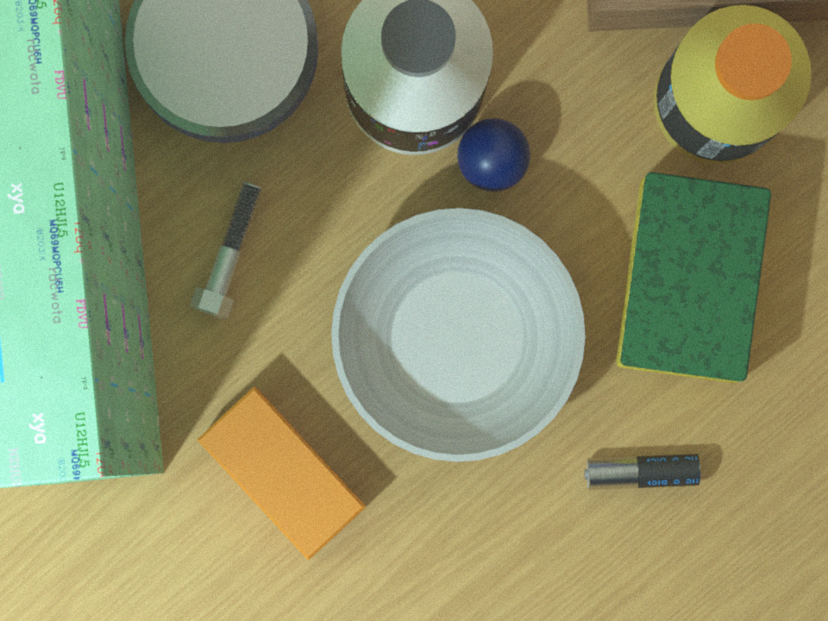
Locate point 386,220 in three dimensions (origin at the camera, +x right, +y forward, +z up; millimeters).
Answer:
(-12, 1399, 41)

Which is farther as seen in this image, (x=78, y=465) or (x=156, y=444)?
(x=156, y=444)

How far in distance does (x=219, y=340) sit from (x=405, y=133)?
0.149m

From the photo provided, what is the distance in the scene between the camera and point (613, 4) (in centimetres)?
134.2

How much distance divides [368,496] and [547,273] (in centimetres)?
12.9

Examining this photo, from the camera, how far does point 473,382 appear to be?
4.565 ft

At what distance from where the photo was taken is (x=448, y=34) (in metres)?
1.238

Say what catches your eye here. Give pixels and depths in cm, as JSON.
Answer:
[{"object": "battery", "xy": [642, 472], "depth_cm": 138.0}, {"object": "bottle", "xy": [416, 71], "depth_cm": 123.7}]

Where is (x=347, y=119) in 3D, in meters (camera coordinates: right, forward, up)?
(-0.030, 1.401, 0.086)

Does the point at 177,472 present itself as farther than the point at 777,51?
Yes

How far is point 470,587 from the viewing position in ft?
4.563

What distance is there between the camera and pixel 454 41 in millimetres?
1238

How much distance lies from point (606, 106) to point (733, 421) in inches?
6.04

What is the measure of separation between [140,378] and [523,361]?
185 millimetres

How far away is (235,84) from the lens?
4.481 feet

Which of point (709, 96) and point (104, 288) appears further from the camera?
point (709, 96)

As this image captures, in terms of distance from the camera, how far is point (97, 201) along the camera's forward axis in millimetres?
1177

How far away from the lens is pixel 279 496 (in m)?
1.365
